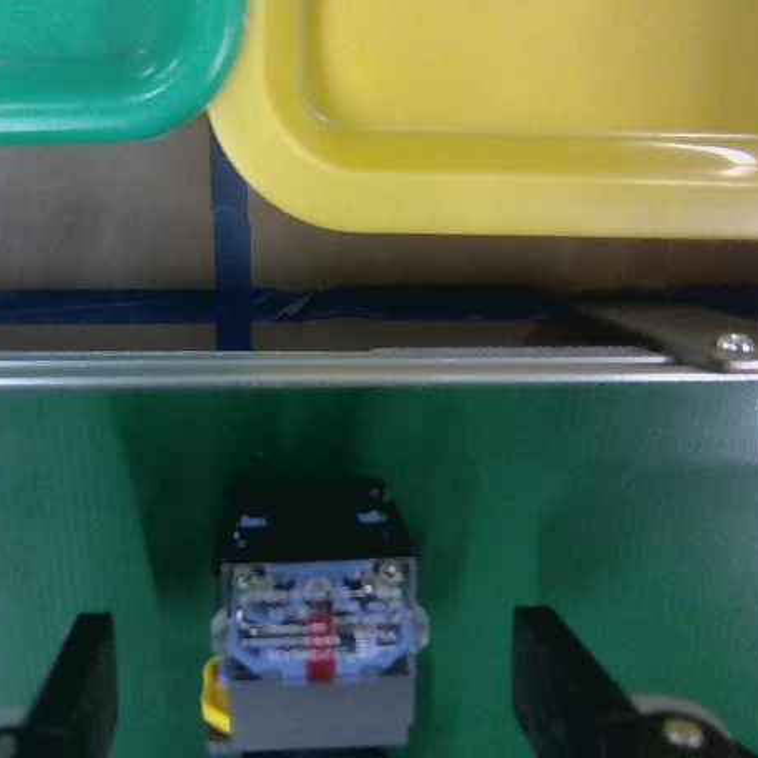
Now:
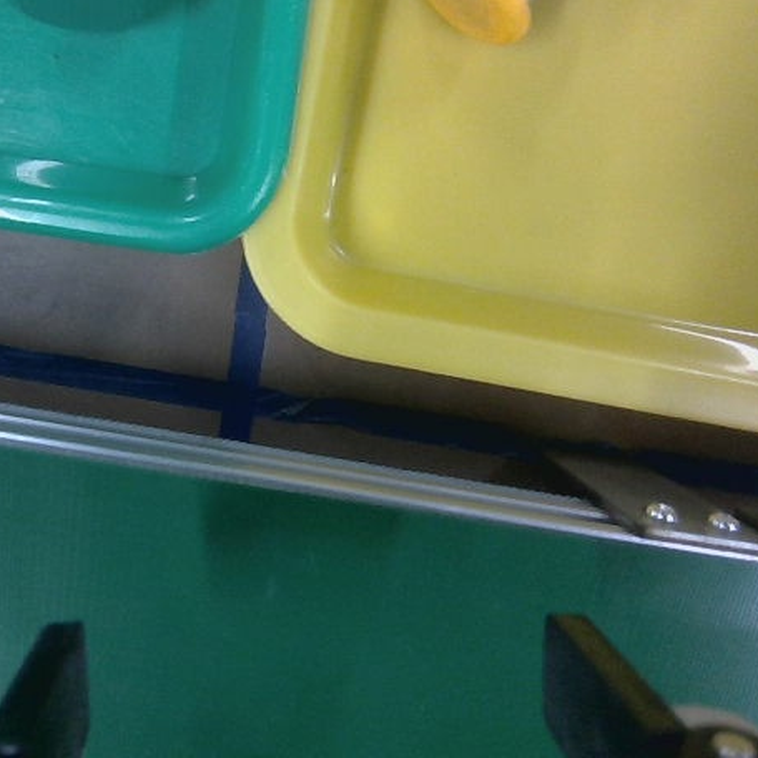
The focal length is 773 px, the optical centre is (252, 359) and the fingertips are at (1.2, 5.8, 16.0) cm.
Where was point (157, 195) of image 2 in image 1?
[102, 77]
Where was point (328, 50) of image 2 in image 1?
out of view
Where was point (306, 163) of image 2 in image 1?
[268, 9]
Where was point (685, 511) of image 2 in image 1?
out of view
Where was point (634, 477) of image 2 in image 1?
[685, 315]
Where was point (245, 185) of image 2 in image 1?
[202, 42]
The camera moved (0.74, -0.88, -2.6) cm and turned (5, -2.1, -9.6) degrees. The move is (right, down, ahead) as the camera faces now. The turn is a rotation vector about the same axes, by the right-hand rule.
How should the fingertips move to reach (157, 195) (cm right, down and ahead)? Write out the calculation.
Same point in image 1: (102, 77)
Lens distortion: small
Corrected for the turn = (102, 77) rotated by (-5, 2.1, 9.6) degrees = (177, 134)
Parallax in y = 134 - 195 = -61 px
Pixels from centre = 134 - 359 = -225 px
Depth = (focal length * move down - pixels from centre * move ahead) / parallax = (773 * (-0.88) - (-225) * (-2.6)) / (-61) = (-680.24 - 585) / (-61) = -1265.24 / (-61) = 20.7 cm
Right of the camera = (x - centre x) * depth / focal length = (157 - 252) * 20.7 / 773 = -2.5 cm
Down from the camera = (y - centre y) * depth / focal length = (195 - 359) * 20.7 / 773 = -4.4 cm
From the fingertips = (right, down, depth) - fingertips = (-2.5, -4.4, 20.7) - (1.2, 5.8, 16.0) = (-3.7, -10.2, 4.7) cm
If I closed now, would that point be between the fingertips? no
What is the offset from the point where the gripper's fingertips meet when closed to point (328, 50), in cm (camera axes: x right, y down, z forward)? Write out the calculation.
Same point in image 1: out of view, so can't triangulate
Estimated depth ~ 20.2 cm
Right of the camera = (x - centre x) * depth / focal length = (328 - 252) * 20.2 / 773 = 2.0 cm
Down from the camera = (y - centre y) * depth / focal length = (50 - 359) * 20.2 / 773 = -8.1 cm
From the fingertips = (right, down, depth) - fingertips = (2.0, -8.1, 20.2) - (1.2, 5.8, 16.0) = (0.8, -13.9, 4.2) cm
If I closed now, would that point be between the fingertips? no
